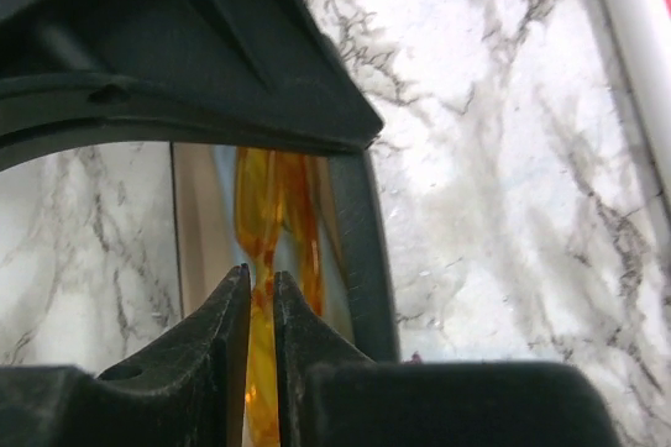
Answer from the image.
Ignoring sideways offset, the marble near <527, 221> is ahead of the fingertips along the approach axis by 56 mm.
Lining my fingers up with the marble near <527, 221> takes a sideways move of 116 mm to the right.
